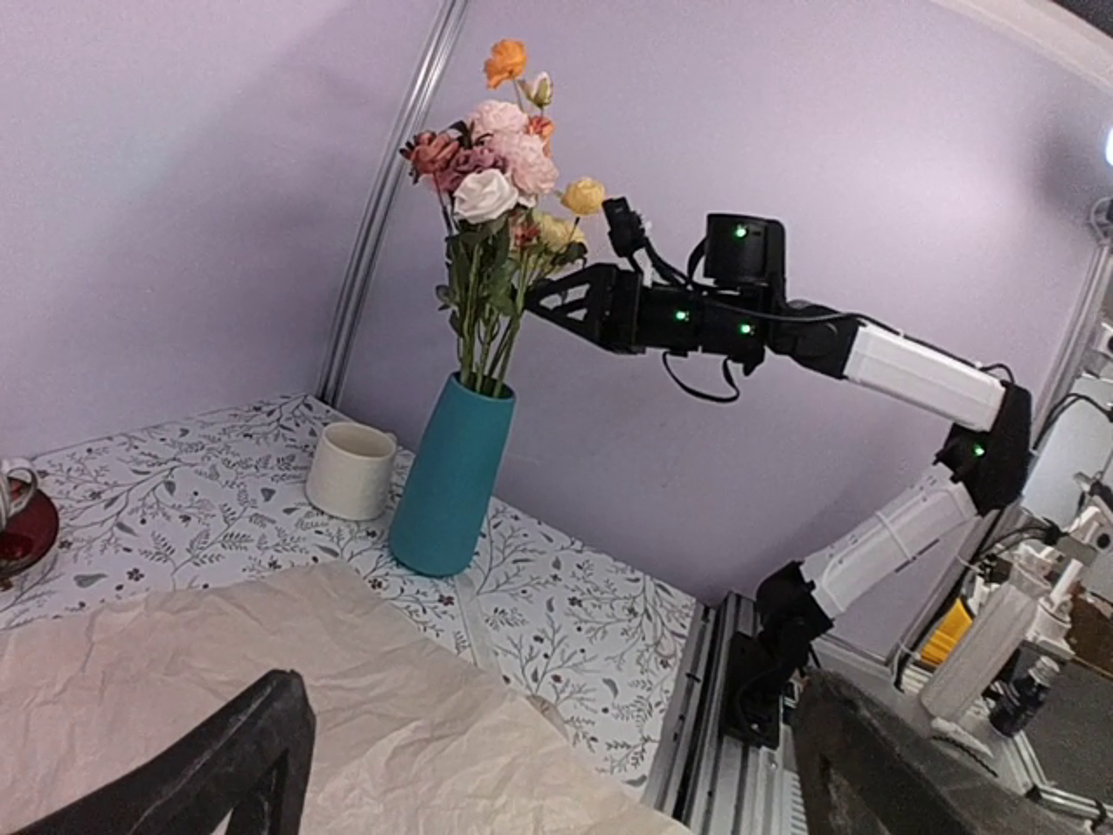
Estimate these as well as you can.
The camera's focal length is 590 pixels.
Let's figure out how wide the vase is. In millimetres, please. Answer: 88 millimetres.
Can you tell me whether the red saucer or the cream mug located at (353, 461) is closer to the camera? Answer: The red saucer.
Estimate the camera's range to the vase. In millimetres, please. Answer: 583 millimetres.
